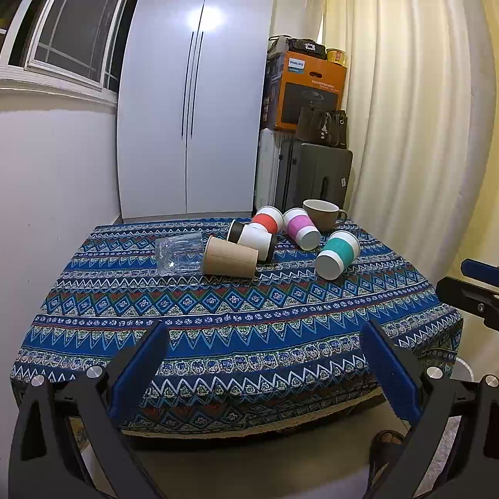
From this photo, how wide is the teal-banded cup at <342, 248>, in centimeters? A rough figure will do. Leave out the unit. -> 6
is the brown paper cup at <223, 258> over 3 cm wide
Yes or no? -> Yes
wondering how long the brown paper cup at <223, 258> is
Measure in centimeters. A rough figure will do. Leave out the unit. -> 9
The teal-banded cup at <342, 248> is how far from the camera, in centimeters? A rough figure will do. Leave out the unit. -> 43
